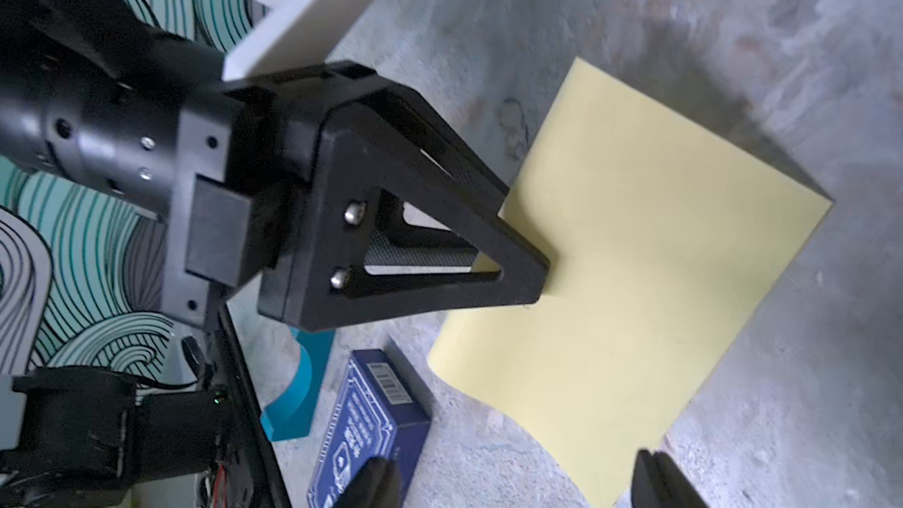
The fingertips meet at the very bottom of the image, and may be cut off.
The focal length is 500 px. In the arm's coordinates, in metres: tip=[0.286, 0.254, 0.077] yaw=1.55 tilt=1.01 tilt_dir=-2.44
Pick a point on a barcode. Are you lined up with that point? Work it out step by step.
Barcode: pixel (382, 372)
Where the gripper would land if lowered vertically: (693, 436)
Gap right in the picture ≈ -0.164 m
Gap up in the picture ≈ 0.006 m
Picture right, in the arm's axes = (cos(yaw), sin(yaw)) = (cos(1.55), sin(1.55)) = (0.021, 1.000)
Picture up, in the arm's axes = (-sin(yaw), cos(yaw)) = (-1.000, 0.021)
Move = gap right × picture right + gap up × picture up = -0.164 × (0.021, 1.000) + 0.006 × (-1.000, 0.021) = (-0.009, -0.164) m
Target = tip + move = (0.286, 0.254) + (-0.009, -0.164) = (0.277, 0.090) m
Distance to move = √((-0.009)² + (-0.164)²) = 0.164 m
Lined up (within 0.02 m)? 0.164 ≥ 0.02, so no
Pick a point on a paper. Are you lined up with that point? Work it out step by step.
Paper: pixel (667, 225)
Where the gripper would land if lowered vertically: (693, 436)
Gap right in the picture ≈ 0.001 m
Gap up in the picture ≈ 0.057 m
Picture right, in the arm's axes = (cos(yaw), sin(yaw)) = (cos(1.55), sin(1.55)) = (0.021, 1.000)
Picture up, in the arm's axes = (-sin(yaw), cos(yaw)) = (-1.000, 0.021)
Move = gap right × picture right + gap up × picture up = 0.001 × (0.021, 1.000) + 0.057 × (-1.000, 0.021) = (-0.057, 0.002) m
Target = tip + move = (0.286, 0.254) + (-0.057, 0.002) = (0.229, 0.256) m
Distance to move = √((-0.057)² + 0.002²) = 0.057 m
Lined up (within 0.02 m)? 0.057 ≥ 0.02, so no
